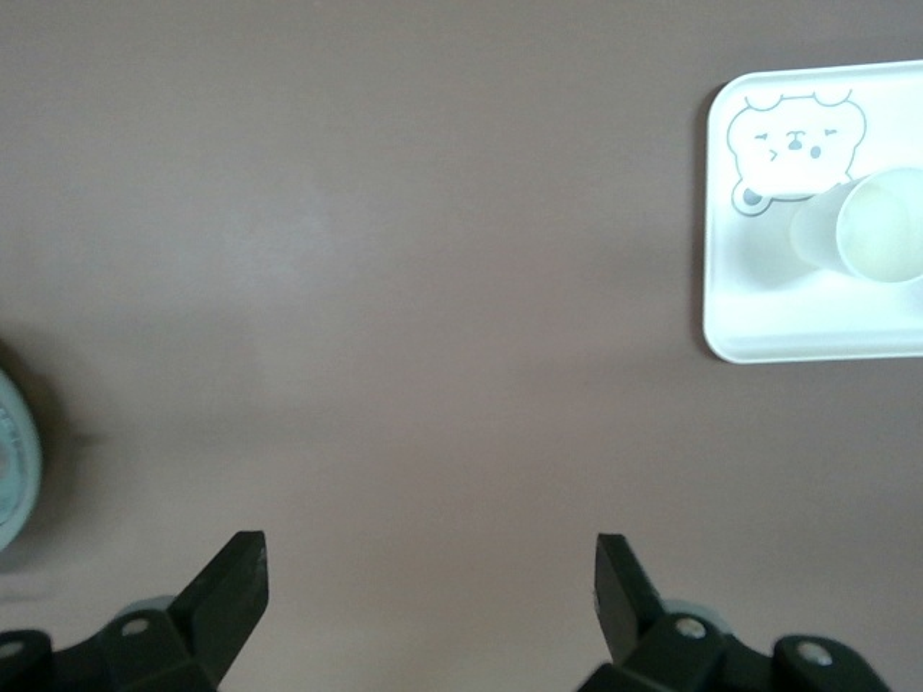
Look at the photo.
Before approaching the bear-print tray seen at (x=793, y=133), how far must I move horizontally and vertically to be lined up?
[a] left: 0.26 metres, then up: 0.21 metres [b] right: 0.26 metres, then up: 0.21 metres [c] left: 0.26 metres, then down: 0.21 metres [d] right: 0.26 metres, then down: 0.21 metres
b
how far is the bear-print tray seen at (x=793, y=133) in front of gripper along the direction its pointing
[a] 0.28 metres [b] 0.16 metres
a
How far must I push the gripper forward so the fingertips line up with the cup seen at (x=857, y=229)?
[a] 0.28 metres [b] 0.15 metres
a
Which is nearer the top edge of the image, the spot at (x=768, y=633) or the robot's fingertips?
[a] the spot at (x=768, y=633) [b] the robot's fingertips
b
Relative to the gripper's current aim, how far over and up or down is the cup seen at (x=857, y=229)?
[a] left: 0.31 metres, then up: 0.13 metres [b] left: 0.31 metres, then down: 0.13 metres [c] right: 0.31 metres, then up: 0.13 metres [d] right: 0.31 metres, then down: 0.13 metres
c
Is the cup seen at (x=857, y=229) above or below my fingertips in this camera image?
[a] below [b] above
b
